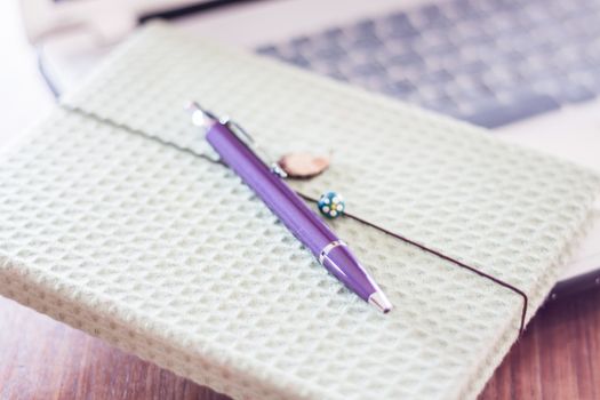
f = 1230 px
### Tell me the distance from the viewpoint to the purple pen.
approx. 0.497 metres

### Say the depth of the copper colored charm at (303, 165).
approx. 0.521 metres

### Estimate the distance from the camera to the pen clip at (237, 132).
approx. 0.542 metres

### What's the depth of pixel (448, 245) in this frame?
approx. 0.492 metres

